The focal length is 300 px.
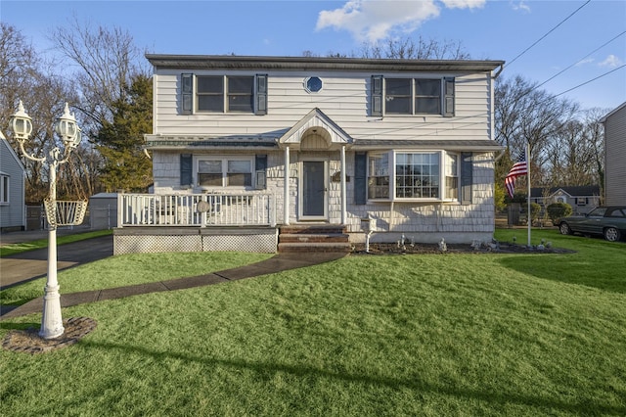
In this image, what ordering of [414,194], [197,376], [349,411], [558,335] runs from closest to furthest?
[349,411], [197,376], [558,335], [414,194]

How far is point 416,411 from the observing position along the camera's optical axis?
2.15 meters

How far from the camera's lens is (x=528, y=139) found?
31.9 metres

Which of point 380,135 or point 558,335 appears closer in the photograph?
point 558,335

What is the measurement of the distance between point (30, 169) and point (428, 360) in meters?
36.3

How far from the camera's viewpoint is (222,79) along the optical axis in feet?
31.1

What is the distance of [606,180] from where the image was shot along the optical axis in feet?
58.9

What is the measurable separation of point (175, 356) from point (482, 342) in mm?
3090

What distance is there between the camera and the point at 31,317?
150 inches

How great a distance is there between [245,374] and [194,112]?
872cm

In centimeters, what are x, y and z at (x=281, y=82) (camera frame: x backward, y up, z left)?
(-952, 401, 101)

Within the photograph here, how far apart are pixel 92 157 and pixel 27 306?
31693 mm

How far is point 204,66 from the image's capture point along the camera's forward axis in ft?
30.8

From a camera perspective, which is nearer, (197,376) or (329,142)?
(197,376)

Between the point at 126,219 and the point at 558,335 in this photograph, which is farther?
the point at 126,219

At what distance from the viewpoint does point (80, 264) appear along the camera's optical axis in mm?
6828

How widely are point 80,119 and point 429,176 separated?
29012 mm

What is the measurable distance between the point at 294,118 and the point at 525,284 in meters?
7.41

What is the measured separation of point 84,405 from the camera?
7.34 feet

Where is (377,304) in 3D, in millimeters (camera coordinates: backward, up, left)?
(-4098, -1321, -878)

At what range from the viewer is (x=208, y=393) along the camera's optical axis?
2369 millimetres

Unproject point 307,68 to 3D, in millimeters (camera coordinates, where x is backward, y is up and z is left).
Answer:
(-9484, 4454, 171)

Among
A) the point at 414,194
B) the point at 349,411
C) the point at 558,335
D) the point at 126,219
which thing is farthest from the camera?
the point at 414,194
